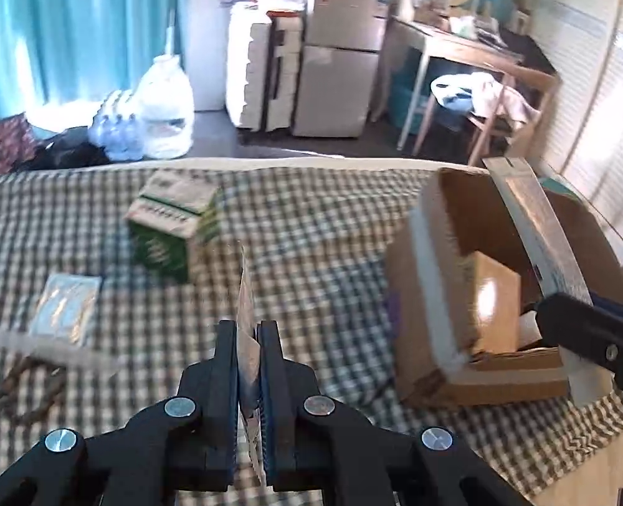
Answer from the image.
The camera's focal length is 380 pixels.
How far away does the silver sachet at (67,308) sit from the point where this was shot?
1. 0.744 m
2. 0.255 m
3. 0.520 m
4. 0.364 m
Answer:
4
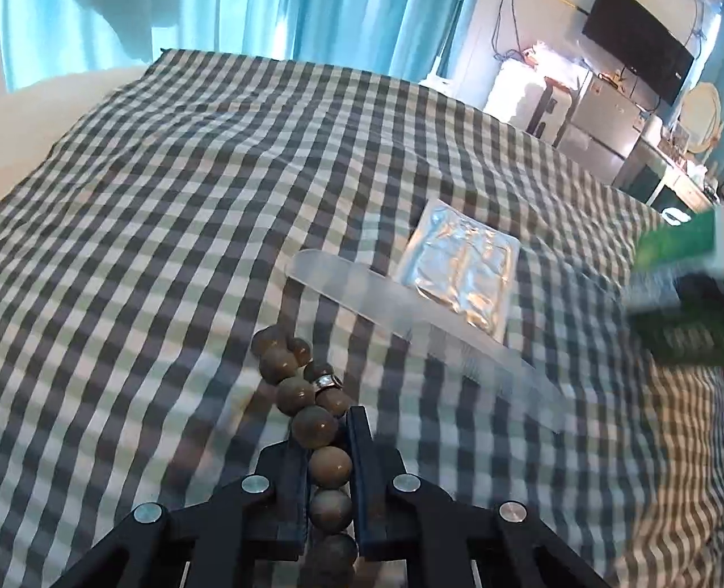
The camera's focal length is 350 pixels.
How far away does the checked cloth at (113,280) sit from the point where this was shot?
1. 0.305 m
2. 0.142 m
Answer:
2
